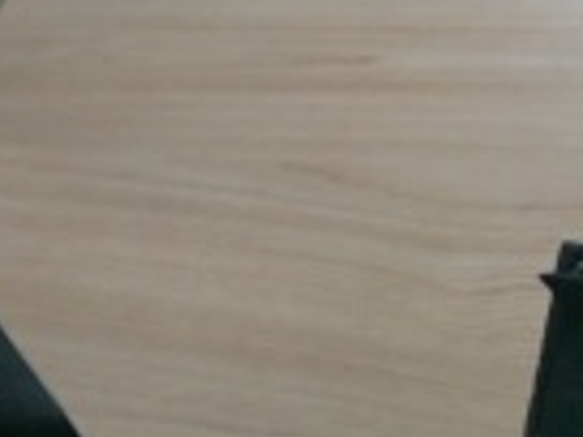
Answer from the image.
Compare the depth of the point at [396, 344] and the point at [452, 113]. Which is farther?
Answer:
The point at [452, 113].
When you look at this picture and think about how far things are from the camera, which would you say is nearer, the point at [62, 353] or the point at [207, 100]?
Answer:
The point at [62, 353].
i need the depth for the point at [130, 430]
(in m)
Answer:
Approximately 0.224 meters.
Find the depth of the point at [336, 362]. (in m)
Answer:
Approximately 0.241 meters.
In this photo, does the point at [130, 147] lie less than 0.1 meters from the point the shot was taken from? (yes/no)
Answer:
No.
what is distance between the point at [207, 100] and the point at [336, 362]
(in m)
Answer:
Approximately 0.116 meters.
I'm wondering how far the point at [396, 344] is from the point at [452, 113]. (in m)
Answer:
Approximately 0.095 meters.
